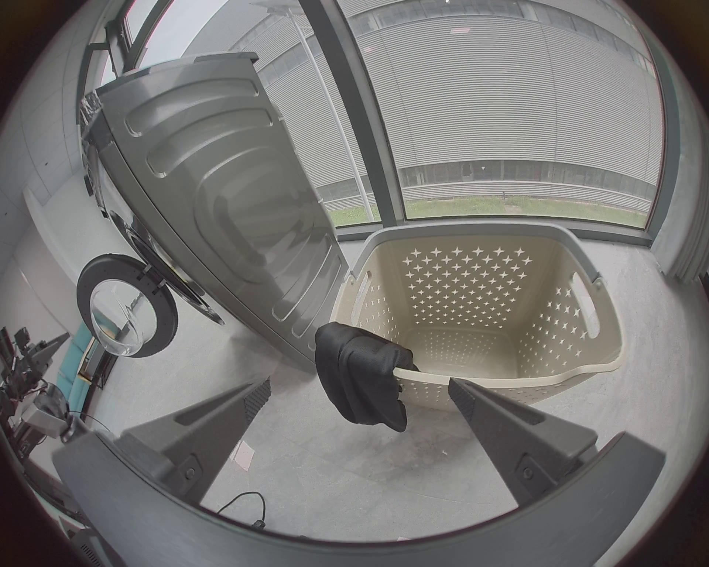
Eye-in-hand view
The difference in camera distance, the spot at <281, 436> minus the spot at <486, 267>, is 12.1cm.
A straight line from the spot at <486, 267> to the spot at <417, 160> would be 60.4cm long.
Of the spot at <417, 160> and the spot at <455, 139>, the one with the larger depth is the spot at <417, 160>.
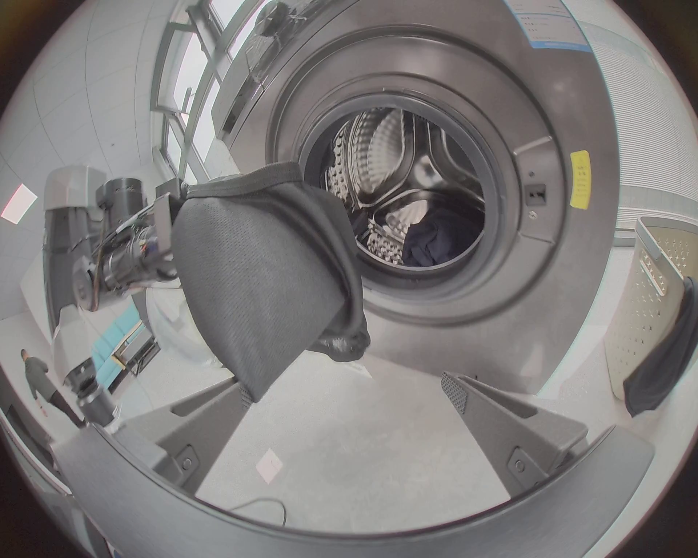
A straight line from the spot at <350, 412> to the spot at <320, 174> would be 61.2cm long.
Of the spot at <350, 412> and the spot at <438, 268>, the one with the larger depth is the spot at <350, 412>.
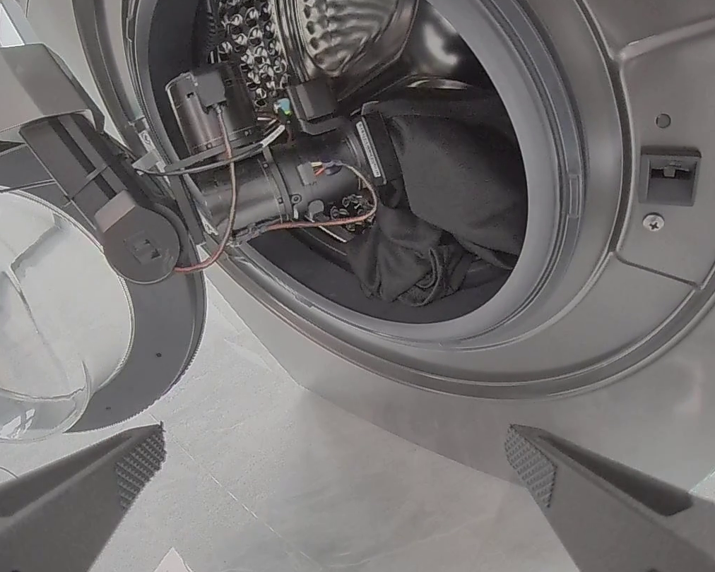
A straight line from the spot at <312, 319> to the spot at <362, 395> would be 15.5cm long.
Of the spot at <303, 349> and the spot at <191, 462>, the one with the larger depth is the spot at <191, 462>.
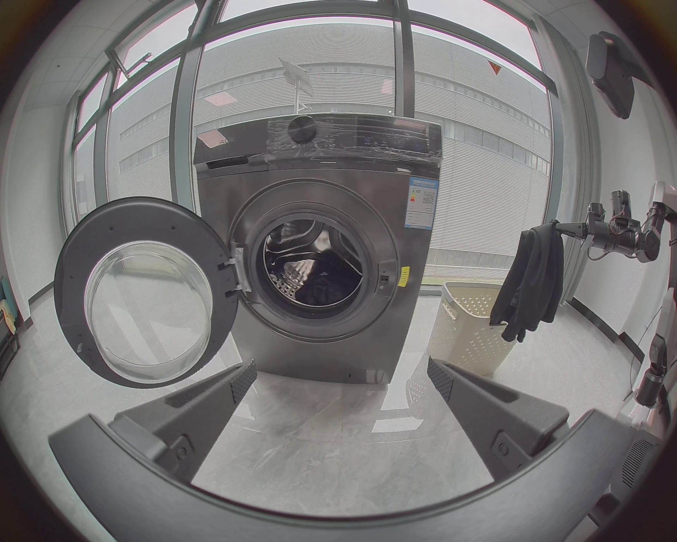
A straight line from the spot at <374, 305> to the spot at <358, 188> would be 29.8cm long.
Of the spot at <358, 188> and the spot at <374, 305>, the one with the larger depth is the spot at <374, 305>.
